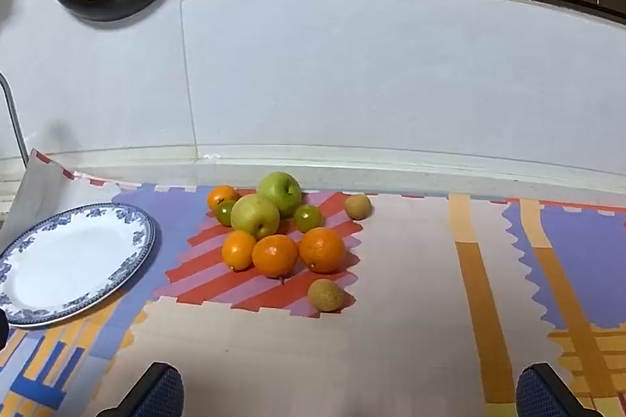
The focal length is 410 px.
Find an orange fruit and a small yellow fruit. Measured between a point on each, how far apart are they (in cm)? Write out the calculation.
Orange fruit: pixel (324, 251), depth ≈ 34.9 cm
Small yellow fruit: pixel (357, 206), depth ≈ 43.6 cm
Difference across the image ≈ 5.5 cm
Depth difference = 43.6 − 34.9 = 8.7 cm
Straight-line distance = √(difference across the image² + depth difference²) = √(5.5² + 8.7²) = 10.3 cm
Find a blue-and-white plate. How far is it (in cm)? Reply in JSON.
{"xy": [72, 259], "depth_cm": 37.4}
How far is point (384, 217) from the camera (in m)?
0.445
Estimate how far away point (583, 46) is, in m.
0.355
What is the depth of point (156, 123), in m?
0.459
